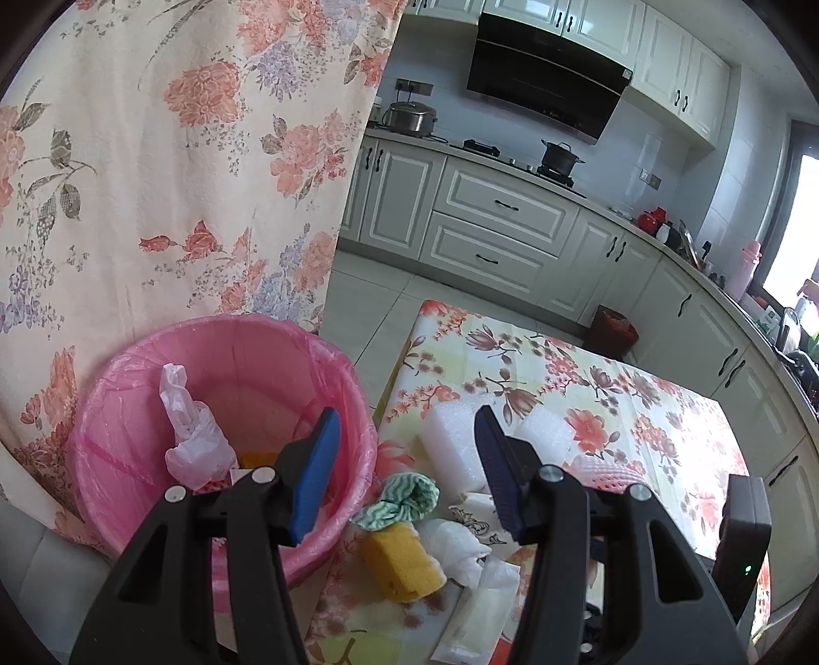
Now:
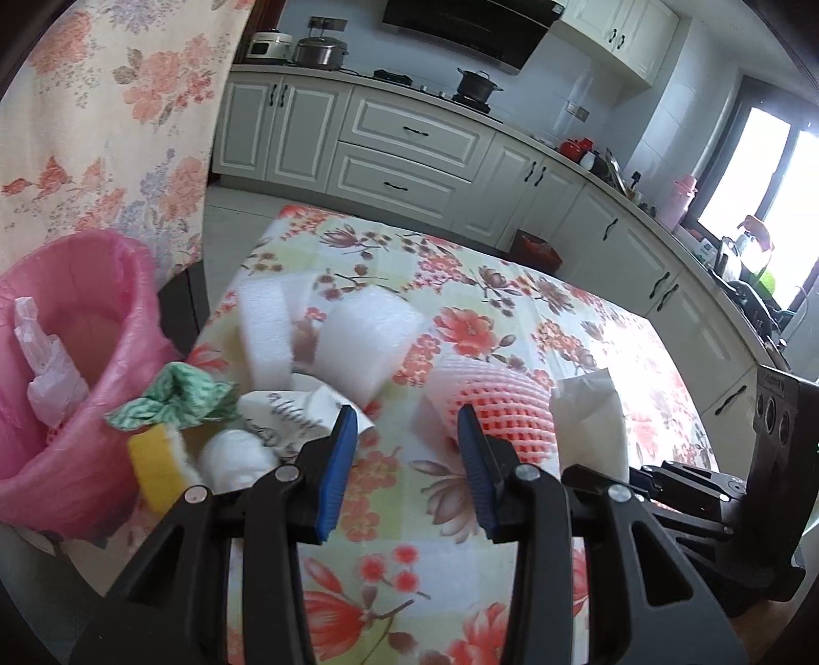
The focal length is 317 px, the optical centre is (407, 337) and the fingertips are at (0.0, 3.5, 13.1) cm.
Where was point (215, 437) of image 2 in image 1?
[428, 527]
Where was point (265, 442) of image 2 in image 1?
[475, 532]
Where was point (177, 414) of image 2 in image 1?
[411, 513]
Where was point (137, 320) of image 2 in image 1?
[370, 438]
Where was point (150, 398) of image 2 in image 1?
[388, 501]
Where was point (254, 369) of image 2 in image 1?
[462, 475]
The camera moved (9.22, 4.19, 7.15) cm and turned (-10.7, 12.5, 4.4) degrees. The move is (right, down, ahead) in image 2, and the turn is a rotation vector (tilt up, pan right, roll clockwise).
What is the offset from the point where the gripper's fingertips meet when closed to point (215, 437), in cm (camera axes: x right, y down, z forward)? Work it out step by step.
Same point in image 1: (428, 527)
Lens distortion: too large to triangulate
Depth by eye: about 15.1 cm
Right of the camera: about -11.0 cm
Down from the camera: about 5.8 cm
Offset = (right, down, depth) - fingertips = (-11.0, 5.8, 15.1) - (0.0, 3.5, 13.1) = (-11.0, 2.3, 2.0) cm
Is that point where the fingertips would close? no
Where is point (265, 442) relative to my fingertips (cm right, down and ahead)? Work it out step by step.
Same point in image 1: (475, 532)
Lens distortion: too large to triangulate
Depth by eye: about 16.6 cm
Right of the camera: about -8.4 cm
Down from the camera: about 6.2 cm
Offset = (right, down, depth) - fingertips = (-8.4, 6.2, 16.6) - (0.0, 3.5, 13.1) = (-8.4, 2.7, 3.5) cm
Is that point where the fingertips would close? no
